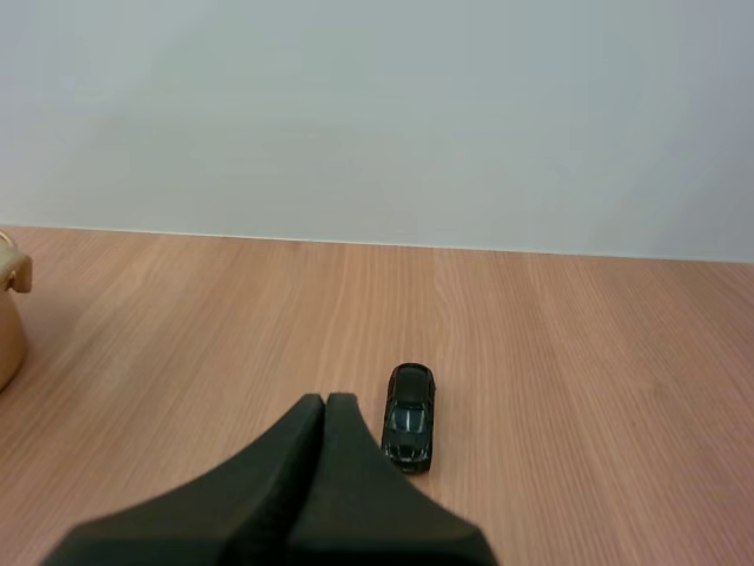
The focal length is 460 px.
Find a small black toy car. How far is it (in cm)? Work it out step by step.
Pixel: (409, 407)
Endpoints: (384, 416), (432, 419)
Span in pixels = sqrt((432 - 384)^2 + (419 - 416)^2) = 48 px
Real span ≈ 2.6 cm
Depth = focal length * real span / span in pixels = 460 * 2.6 / 48 = 24.9 cm
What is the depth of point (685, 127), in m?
0.35
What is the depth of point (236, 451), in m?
0.25
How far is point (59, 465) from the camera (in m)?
0.24
